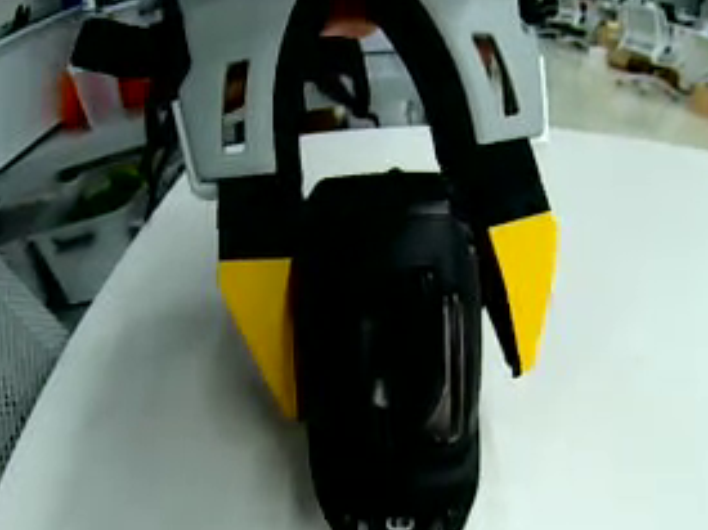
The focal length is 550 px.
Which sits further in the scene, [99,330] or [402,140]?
[402,140]

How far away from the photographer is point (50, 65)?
1057 millimetres

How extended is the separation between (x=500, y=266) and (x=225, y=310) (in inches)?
5.88

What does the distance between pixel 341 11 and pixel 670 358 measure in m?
0.185

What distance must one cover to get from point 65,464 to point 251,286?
10.6cm

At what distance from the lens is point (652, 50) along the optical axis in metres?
3.751

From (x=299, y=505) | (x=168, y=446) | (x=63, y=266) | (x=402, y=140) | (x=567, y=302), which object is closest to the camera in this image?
(x=299, y=505)

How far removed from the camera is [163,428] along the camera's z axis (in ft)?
0.620

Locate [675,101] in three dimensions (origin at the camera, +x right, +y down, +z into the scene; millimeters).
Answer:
(2219, -1360, 3382)

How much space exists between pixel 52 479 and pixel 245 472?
7.8cm

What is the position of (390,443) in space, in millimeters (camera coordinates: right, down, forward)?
(9, 45, 131)

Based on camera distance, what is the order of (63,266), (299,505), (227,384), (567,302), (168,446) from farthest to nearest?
1. (63,266)
2. (567,302)
3. (227,384)
4. (168,446)
5. (299,505)

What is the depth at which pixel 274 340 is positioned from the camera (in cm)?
15.2

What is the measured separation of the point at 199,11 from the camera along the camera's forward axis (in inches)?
5.70

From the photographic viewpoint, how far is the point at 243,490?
16.1 cm

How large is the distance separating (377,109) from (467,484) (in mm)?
1042

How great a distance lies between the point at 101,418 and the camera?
197 mm

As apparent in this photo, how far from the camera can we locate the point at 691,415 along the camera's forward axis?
170 mm

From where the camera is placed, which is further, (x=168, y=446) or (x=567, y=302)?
(x=567, y=302)

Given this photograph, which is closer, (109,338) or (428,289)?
(428,289)

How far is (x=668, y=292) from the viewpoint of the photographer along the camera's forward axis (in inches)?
9.64

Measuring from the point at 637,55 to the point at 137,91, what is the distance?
409.1cm

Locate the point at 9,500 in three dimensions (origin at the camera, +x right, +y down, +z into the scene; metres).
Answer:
(-0.134, 0.076, 0.163)
